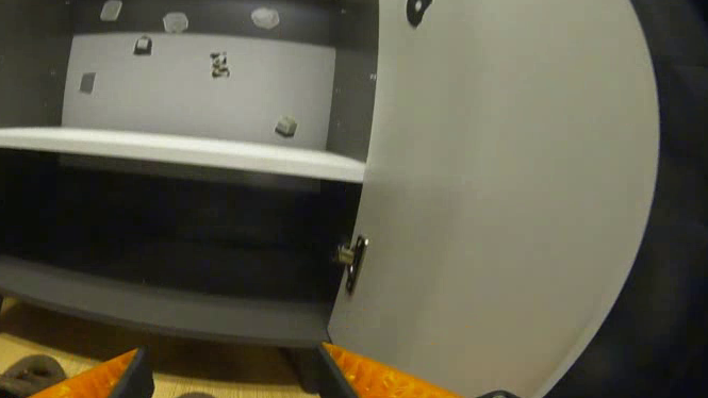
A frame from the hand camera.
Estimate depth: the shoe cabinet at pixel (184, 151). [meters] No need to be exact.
0.28
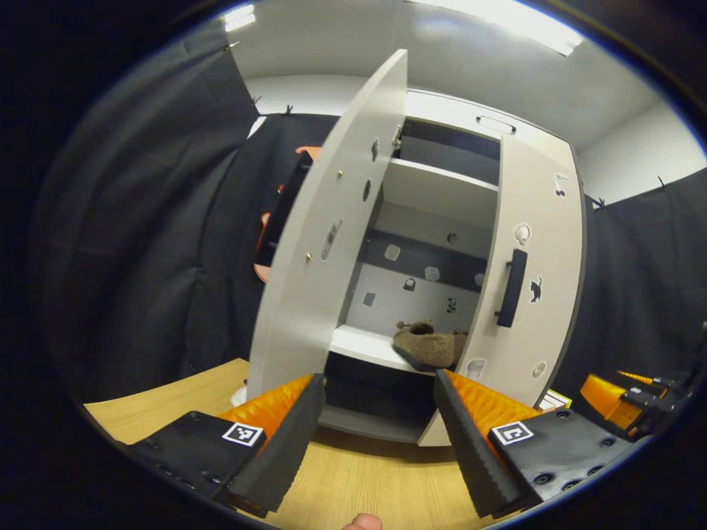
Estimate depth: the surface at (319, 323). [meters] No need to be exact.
0.31
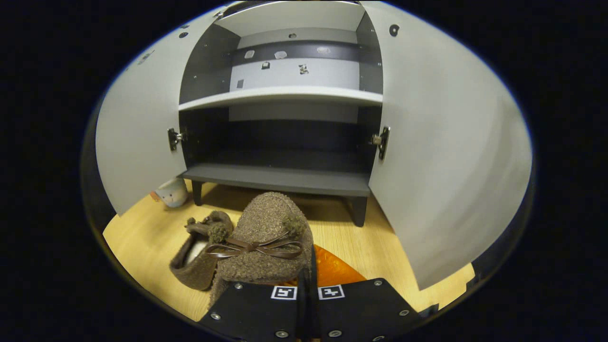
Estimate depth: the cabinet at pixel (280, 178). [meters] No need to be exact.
0.32
